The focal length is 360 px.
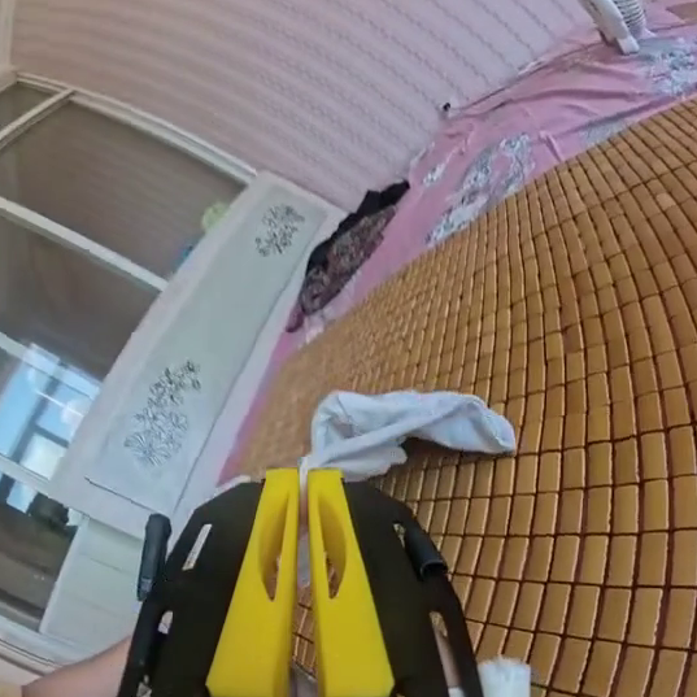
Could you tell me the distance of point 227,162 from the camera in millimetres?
2019

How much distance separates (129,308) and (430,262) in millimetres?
1255

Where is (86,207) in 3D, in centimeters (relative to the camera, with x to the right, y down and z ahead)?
(-126.7, -83.2, 157.2)

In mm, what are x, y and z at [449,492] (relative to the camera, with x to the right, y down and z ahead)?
(116, 152, 377)

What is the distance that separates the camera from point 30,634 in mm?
711

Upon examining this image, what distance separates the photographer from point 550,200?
577 millimetres

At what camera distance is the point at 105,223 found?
1.60 m

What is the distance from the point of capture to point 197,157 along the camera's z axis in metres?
2.01

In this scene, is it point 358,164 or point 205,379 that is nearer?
point 205,379

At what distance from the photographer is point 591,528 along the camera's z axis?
23.6 cm

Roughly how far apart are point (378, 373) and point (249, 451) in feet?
2.02

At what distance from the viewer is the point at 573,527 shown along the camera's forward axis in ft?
0.81

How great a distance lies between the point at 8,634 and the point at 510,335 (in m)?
1.78

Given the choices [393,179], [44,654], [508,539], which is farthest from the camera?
[393,179]

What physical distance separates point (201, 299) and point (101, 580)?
1.20m

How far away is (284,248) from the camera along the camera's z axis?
71.59 inches

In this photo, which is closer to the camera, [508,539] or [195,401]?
[508,539]

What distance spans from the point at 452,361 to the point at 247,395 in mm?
1035

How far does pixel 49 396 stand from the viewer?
1.10 metres

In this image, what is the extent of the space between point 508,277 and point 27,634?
1.80 m

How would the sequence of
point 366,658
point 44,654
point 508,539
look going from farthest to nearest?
point 44,654 → point 508,539 → point 366,658

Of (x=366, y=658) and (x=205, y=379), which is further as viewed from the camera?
(x=205, y=379)

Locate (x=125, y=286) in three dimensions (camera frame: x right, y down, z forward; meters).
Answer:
(-0.955, -0.333, 1.457)
